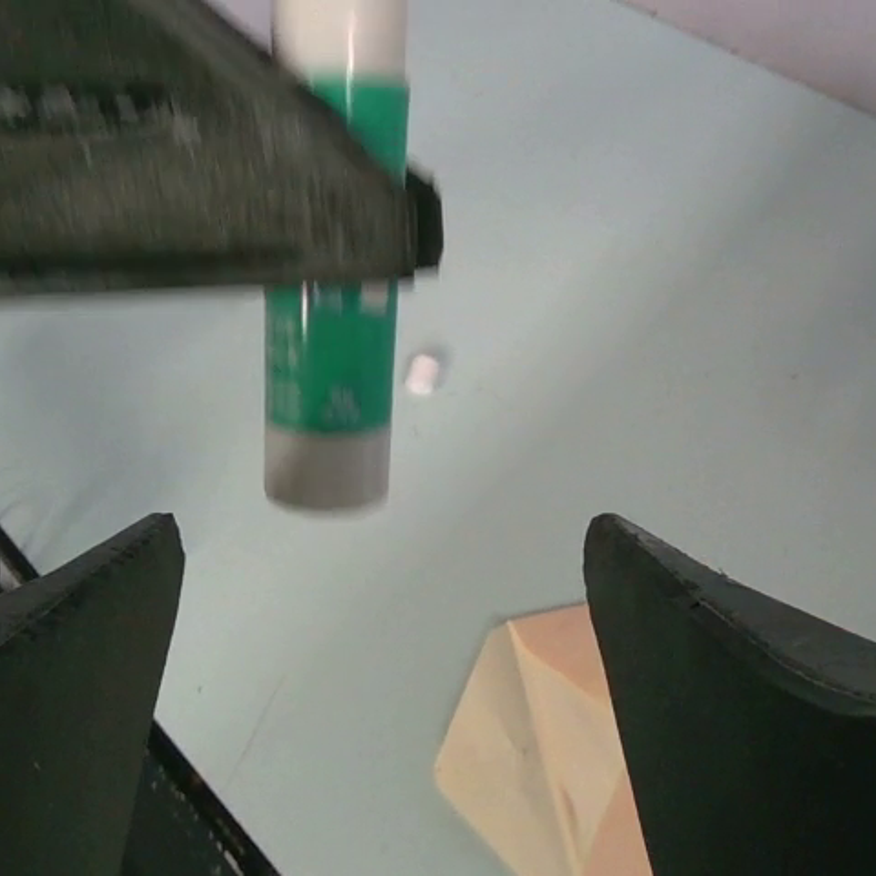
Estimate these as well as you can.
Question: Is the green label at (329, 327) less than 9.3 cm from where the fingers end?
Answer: Yep.

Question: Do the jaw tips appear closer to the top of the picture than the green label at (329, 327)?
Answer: Nope.

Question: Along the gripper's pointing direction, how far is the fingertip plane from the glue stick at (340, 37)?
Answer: 1.9 cm.

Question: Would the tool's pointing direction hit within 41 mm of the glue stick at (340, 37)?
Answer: Nope.

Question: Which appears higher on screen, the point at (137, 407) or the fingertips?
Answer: The point at (137, 407).

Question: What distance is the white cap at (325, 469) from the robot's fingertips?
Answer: 3.8 cm.

